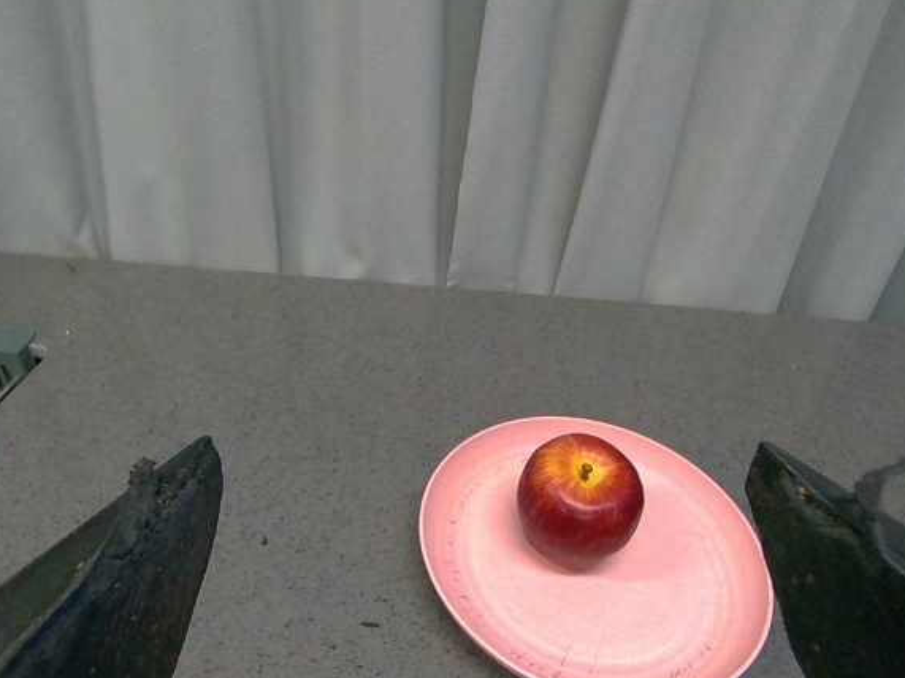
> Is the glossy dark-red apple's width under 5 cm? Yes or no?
No
